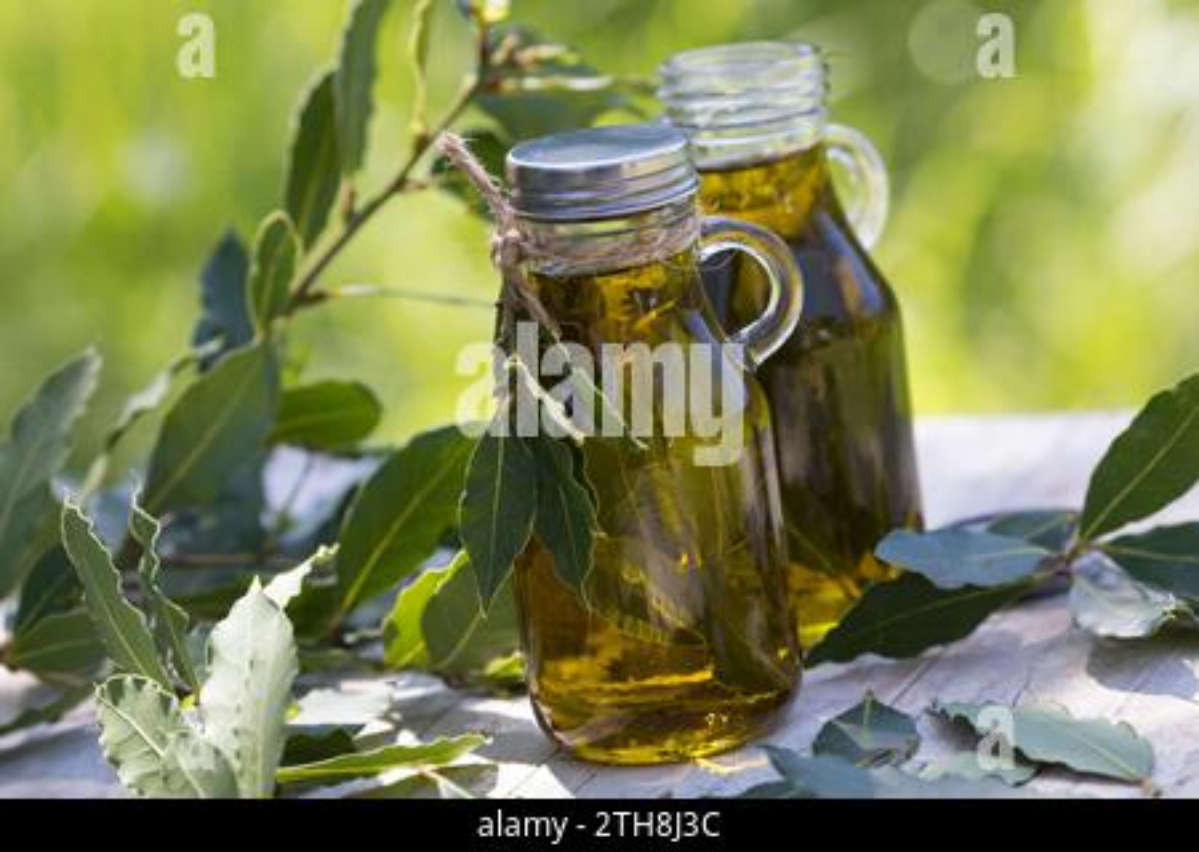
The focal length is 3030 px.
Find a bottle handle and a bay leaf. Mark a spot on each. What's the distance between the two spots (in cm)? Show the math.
Bottle handle: at (774, 272), depth ≈ 69.9 cm
Bay leaf: at (963, 557), depth ≈ 72.7 cm
Offset across the image ≈ 8.2 cm
Depth offset = 72.7 - 69.9 = 2.8 cm
Total distance = √(offset across the image² + depth offset²) = √(8.2² + 2.8²) = 8.7 cm
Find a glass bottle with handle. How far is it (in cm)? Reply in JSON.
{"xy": [662, 456], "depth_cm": 66.8}
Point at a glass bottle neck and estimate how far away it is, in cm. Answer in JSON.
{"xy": [611, 240], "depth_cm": 66.0}
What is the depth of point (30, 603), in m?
0.781
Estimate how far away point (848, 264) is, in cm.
75.2
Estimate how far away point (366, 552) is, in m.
0.753
